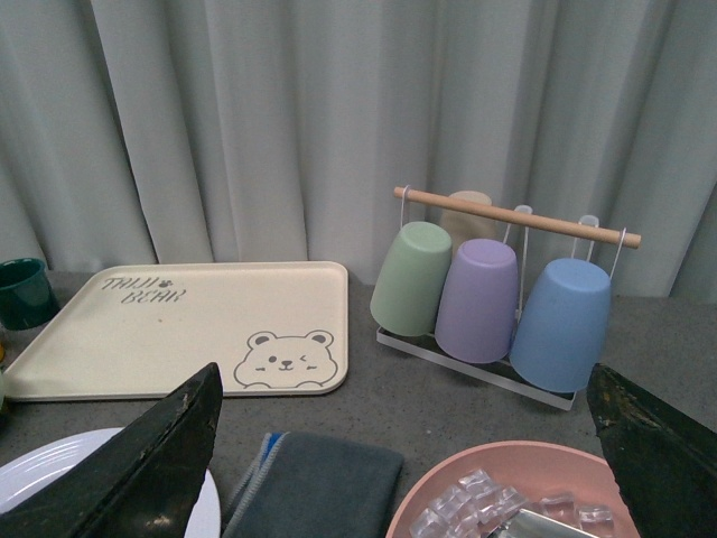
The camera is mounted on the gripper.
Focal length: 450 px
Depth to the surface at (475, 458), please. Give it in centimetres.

About 30.4 centimetres

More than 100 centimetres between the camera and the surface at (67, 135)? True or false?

False

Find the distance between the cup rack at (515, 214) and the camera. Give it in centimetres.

About 47.3 centimetres

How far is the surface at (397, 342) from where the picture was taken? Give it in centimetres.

About 53.3 centimetres

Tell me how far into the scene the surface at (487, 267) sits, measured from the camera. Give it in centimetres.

About 40.0 centimetres

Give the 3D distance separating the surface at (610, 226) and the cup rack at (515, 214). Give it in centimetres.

About 25.9 centimetres

